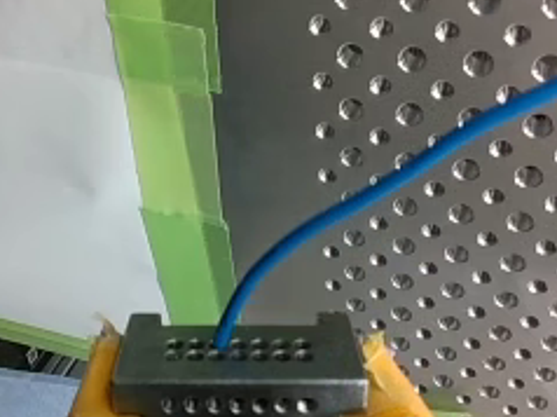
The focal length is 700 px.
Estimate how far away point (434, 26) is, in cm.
21.7
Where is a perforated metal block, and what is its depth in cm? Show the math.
Pixel: (272, 387)
Endpoints: (115, 374), (363, 374)
Apparent size = 363 - 115 = 248 px
Physical size ≈ 3.8 cm
Distance from the camera = focal length * physical size / apparent size = 700 * 3.8 / 248 = 10.7 cm
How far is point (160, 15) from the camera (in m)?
0.253
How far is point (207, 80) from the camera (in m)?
0.265
